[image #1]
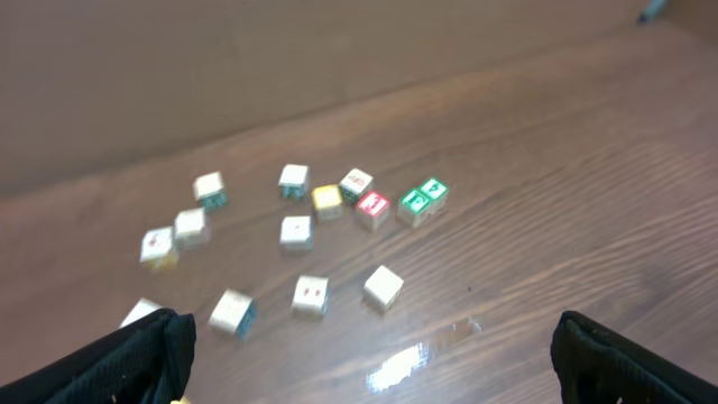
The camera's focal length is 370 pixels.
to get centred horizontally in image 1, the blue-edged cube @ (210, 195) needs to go right.
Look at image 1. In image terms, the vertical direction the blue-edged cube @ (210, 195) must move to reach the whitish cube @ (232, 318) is down.
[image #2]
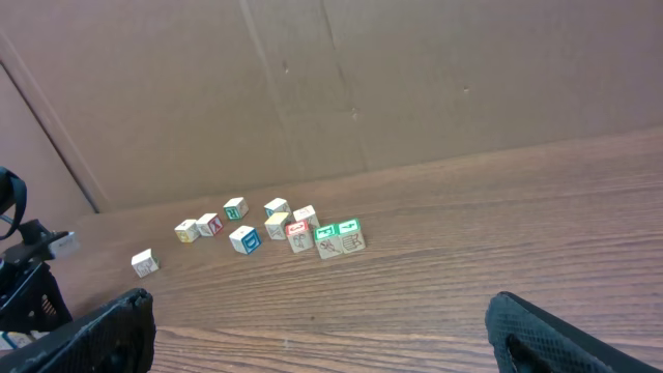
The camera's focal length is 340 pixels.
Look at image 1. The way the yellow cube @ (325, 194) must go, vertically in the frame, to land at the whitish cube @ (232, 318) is down.
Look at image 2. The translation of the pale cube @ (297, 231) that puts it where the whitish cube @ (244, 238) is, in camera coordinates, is 3.3 inches left, 0.6 inches down and 1.5 inches forward.
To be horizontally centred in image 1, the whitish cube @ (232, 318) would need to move right.
